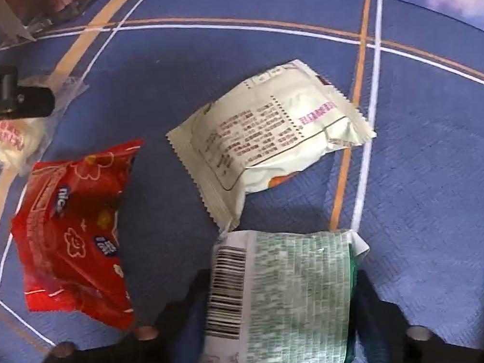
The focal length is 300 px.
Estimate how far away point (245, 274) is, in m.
0.102
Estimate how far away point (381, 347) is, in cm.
7.3
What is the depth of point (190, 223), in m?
0.134
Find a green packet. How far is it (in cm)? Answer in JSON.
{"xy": [277, 327], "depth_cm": 9.5}
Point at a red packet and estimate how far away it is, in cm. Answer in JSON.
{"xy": [63, 227], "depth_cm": 9.0}
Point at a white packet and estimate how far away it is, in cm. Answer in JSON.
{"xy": [283, 118], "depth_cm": 12.9}
